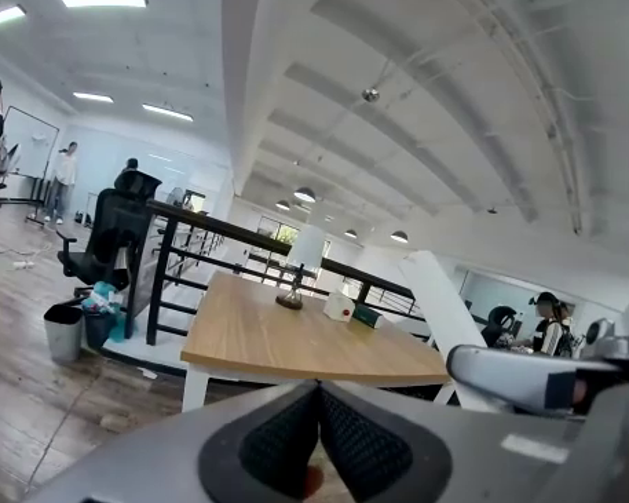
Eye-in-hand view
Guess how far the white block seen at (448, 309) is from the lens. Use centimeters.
14.3cm.
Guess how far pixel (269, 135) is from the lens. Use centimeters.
503.4cm.
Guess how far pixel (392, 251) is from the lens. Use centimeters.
649.5cm.
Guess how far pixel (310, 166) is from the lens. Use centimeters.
585.5cm.
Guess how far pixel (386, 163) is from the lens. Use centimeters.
474.9cm.
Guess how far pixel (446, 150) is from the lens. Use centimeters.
347.0cm.
